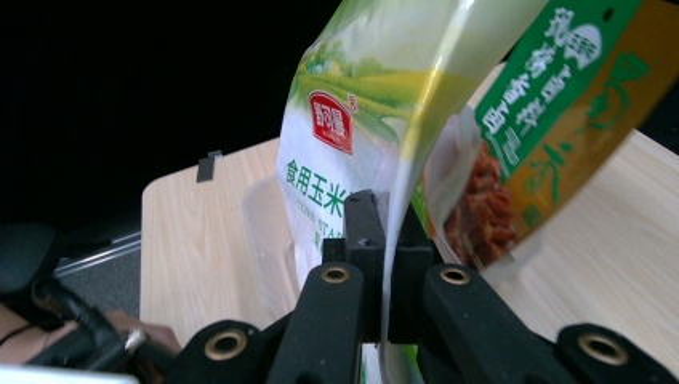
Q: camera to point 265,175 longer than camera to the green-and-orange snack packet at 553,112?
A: yes
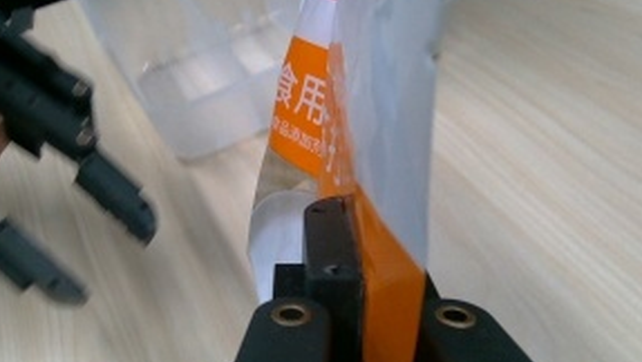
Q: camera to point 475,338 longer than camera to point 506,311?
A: no
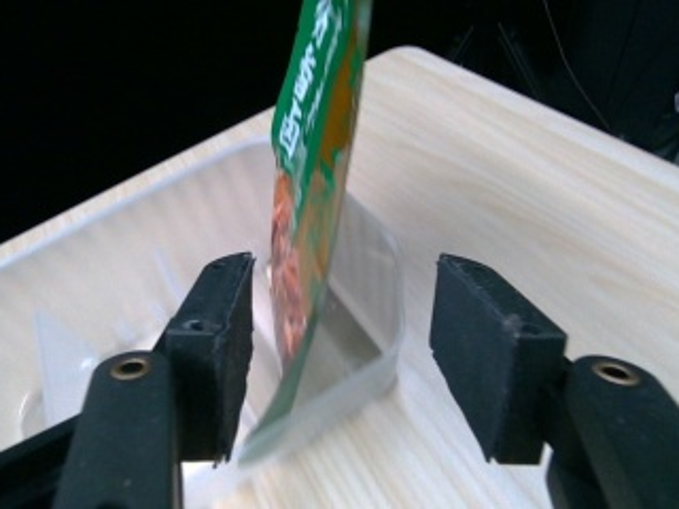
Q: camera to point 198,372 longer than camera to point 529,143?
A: no
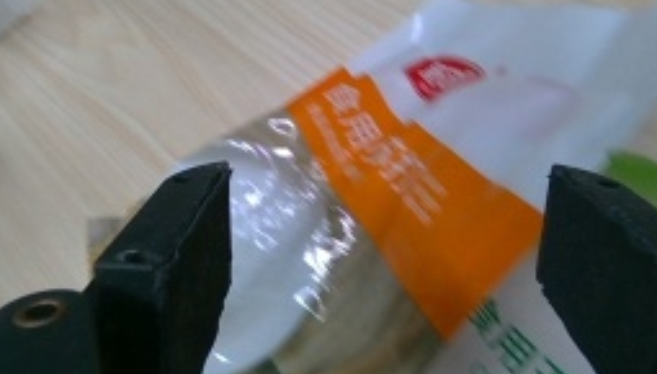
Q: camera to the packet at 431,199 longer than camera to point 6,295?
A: no
